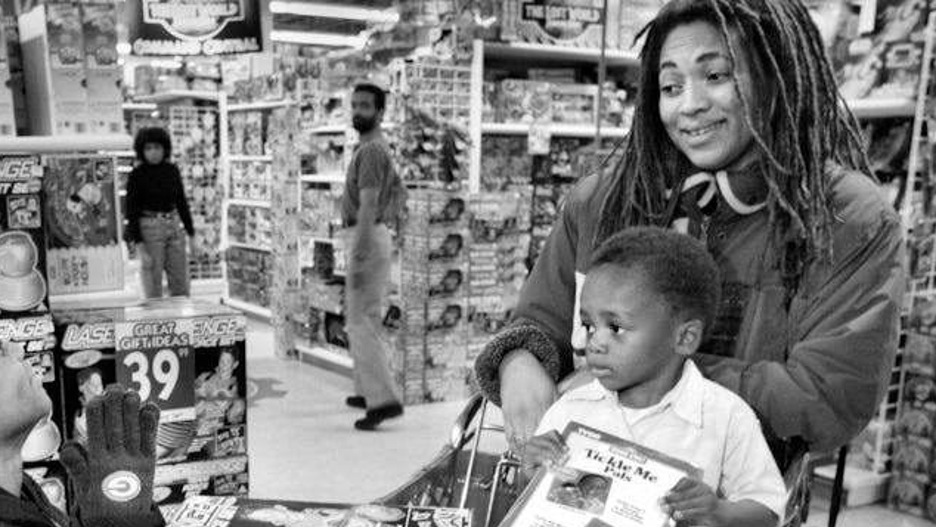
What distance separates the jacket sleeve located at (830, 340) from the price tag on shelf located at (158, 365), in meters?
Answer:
1.25 m
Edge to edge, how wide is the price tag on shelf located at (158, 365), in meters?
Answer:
0.14 m
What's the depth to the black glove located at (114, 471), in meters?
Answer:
1.51 m
